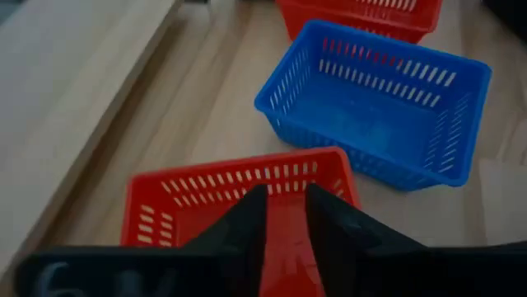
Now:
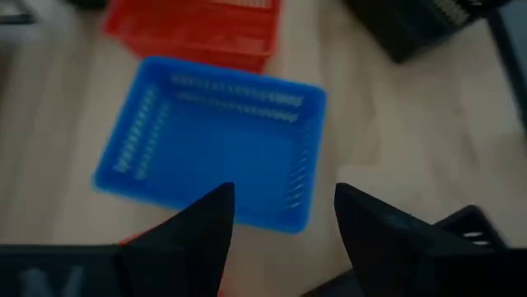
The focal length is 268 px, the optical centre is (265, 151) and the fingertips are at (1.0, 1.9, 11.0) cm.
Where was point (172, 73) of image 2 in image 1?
[330, 37]
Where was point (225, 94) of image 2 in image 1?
[374, 66]
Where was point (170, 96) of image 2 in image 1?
[314, 64]
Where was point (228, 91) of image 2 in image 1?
[379, 62]
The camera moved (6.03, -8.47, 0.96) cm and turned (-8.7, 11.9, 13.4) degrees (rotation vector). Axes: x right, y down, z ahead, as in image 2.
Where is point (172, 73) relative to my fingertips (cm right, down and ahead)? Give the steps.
Match in image 1: (330, 37)
Lens distortion: small
With the camera's turn undone = (330, 37) rotated by (8.7, -11.9, -13.4) degrees = (242, -18)
Shift in y = -18 - 73 = -91 px
Pixels from centre = -18 - 151 = -169 px
Depth = (focal length * move down - pixels from centre * move ahead) / shift = (268 * (-8.47) - (-169) * 0.96) / (-91) = (-2269.96 - (-162.24)) / (-91) = -2107.72 / (-91) = 23.2 cm
Right of the camera = (x - centre x) * depth / focal length = (172 - 265) * 23.2 / 268 = -8.1 cm
Down from the camera = (y - centre y) * depth / focal length = (73 - 151) * 23.2 / 268 = -6.8 cm
Offset = (right, down, depth) - fingertips = (-8.1, -6.8, 23.2) - (1.0, 1.9, 11.0) = (-9.1, -8.7, 12.2) cm
Between the fingers? no
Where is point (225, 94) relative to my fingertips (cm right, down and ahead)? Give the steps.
Match in image 1: (374, 66)
Lens distortion: small
With the camera's turn undone = (374, 66) rotated by (8.7, -11.9, -13.4) degrees = (292, 7)
Shift in y = 7 - 94 = -87 px
Pixels from centre = 7 - 151 = -144 px
Depth = (focal length * move down - pixels from centre * move ahead) / shift = (268 * (-8.47) - (-144) * 0.96) / (-87) = (-2269.96 - (-138.24)) / (-87) = -2131.72 / (-87) = 24.5 cm
Right of the camera = (x - centre x) * depth / focal length = (225 - 265) * 24.5 / 268 = -3.7 cm
Down from the camera = (y - centre y) * depth / focal length = (94 - 151) * 24.5 / 268 = -5.2 cm
Offset = (right, down, depth) - fingertips = (-3.7, -5.2, 24.5) - (1.0, 1.9, 11.0) = (-4.7, -7.1, 13.5) cm
Between the fingers? no
